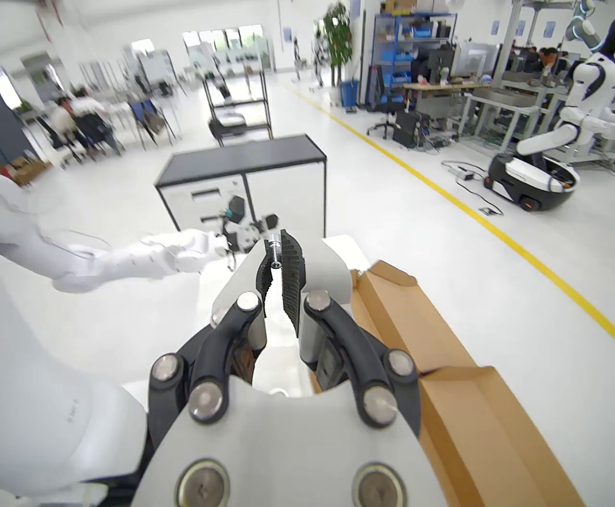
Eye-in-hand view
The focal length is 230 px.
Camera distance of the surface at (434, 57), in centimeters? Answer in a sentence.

The range from the camera to the surface at (434, 57) is 295.1 centimeters.

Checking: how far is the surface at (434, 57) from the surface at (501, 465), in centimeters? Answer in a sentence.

Measured point to point, the surface at (434, 57) and the surface at (501, 465) are 419.9 centimeters apart.

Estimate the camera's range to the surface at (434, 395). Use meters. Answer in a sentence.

From where the picture was taken, the surface at (434, 395) is about 0.448 meters away.

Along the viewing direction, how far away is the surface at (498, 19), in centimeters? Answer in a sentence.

Along the camera's viewing axis, the surface at (498, 19) is 323.2 centimeters out.

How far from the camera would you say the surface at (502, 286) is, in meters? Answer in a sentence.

The distance between the lens and the surface at (502, 286) is 1.462 meters.

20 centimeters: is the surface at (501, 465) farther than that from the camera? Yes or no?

Yes

